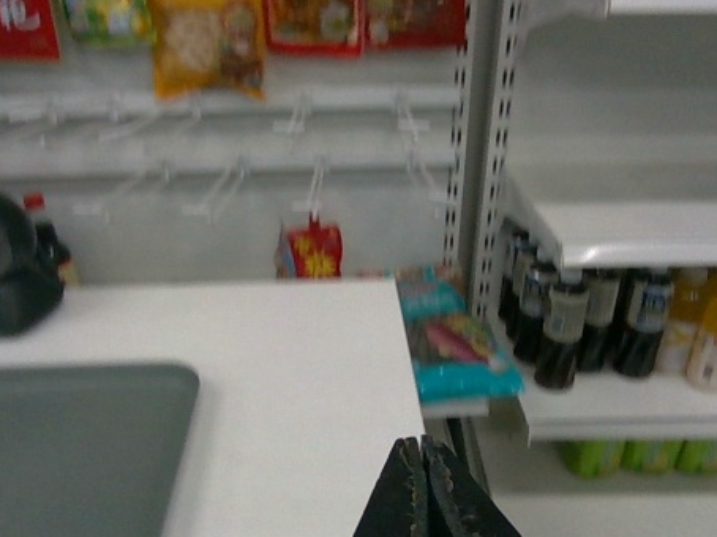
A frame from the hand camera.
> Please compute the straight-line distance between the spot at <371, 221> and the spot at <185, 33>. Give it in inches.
16
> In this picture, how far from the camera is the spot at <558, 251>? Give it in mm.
826
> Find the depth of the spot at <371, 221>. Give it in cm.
113
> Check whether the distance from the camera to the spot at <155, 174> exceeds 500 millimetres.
yes
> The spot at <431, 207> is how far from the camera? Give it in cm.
112
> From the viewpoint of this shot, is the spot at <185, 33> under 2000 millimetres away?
yes
